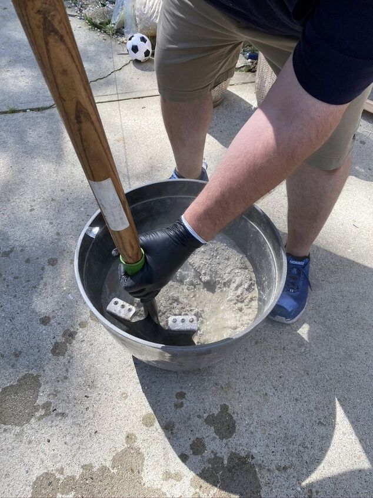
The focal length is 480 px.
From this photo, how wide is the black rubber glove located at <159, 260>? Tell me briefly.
About 0.102 meters, judging by the image.
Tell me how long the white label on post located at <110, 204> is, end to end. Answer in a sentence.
That's around 0.094 meters.
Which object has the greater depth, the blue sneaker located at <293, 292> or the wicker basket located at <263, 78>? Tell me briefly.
Farther: the wicker basket
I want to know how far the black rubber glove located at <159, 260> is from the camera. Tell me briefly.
Approximately 0.975 meters.
